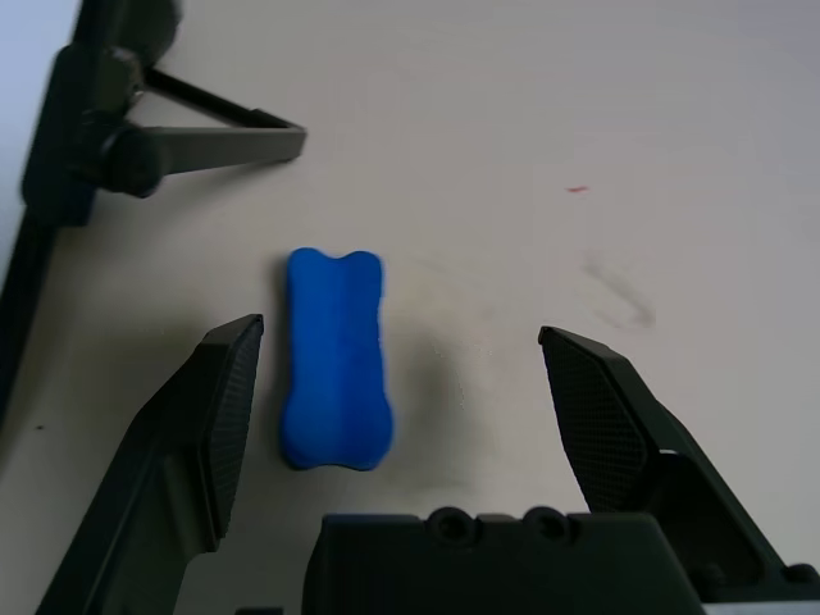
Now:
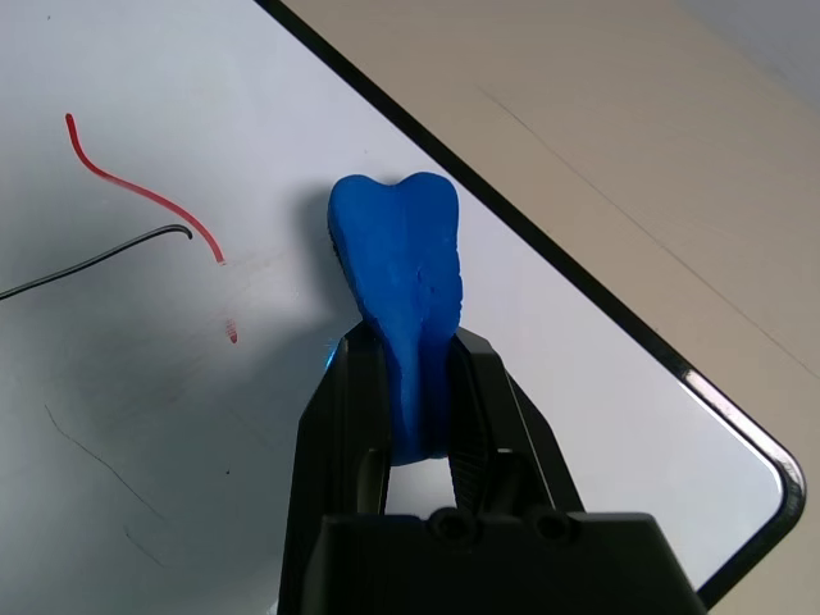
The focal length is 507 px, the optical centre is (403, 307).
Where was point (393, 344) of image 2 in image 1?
moved
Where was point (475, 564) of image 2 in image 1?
on the gripper
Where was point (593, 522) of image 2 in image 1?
on the gripper
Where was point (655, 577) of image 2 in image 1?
on the gripper
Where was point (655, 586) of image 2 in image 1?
on the gripper
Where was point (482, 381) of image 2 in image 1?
on the gripper
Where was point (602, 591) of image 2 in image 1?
on the gripper
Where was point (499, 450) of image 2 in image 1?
on the gripper
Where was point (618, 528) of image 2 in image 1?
on the gripper
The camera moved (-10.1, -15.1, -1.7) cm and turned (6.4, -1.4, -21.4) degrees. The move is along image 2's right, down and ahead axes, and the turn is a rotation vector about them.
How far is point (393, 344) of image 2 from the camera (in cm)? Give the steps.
Match in image 1: it moved, so can't triangulate
Depth ~ 11.7 cm
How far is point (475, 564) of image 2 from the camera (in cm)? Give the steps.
Match in image 1: it moves with the camera, so can't triangulate
Depth ~ 6.0 cm
